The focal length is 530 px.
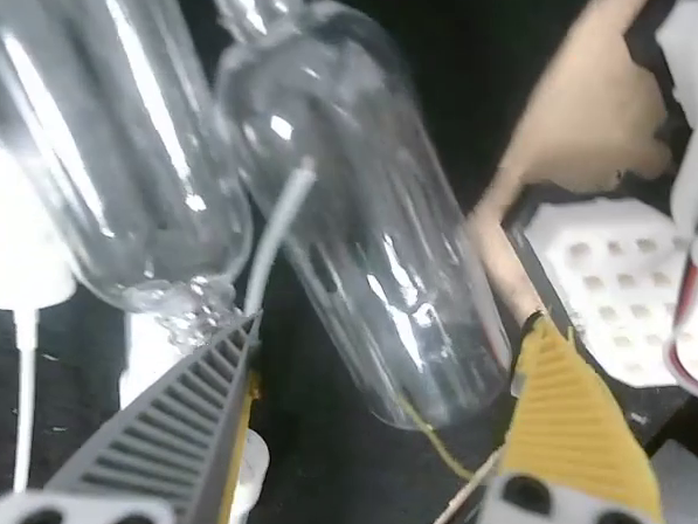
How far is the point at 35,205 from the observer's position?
0.14 m

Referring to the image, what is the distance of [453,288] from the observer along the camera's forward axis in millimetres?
153

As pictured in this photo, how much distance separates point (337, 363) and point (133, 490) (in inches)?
3.81

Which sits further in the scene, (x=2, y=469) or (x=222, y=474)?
(x=2, y=469)

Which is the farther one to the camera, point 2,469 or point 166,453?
point 2,469

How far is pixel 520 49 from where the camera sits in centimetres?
13.6

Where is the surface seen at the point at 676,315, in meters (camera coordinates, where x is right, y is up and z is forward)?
(0.086, -0.014, 0.144)

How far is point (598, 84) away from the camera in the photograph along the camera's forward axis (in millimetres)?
141

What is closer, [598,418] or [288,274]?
[598,418]

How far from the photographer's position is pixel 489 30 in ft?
0.44

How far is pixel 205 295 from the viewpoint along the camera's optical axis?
150 millimetres

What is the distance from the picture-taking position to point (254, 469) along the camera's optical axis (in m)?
0.18

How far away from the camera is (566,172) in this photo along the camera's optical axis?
5.91 inches

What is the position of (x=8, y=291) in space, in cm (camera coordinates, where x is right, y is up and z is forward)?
(-9.4, -0.8, 14.4)

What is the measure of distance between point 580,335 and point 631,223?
0.129 feet

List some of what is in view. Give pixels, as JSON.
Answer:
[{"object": "capless clear bottle", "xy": [365, 214]}]

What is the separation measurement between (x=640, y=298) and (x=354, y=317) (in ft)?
0.25

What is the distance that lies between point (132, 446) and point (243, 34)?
0.319 ft
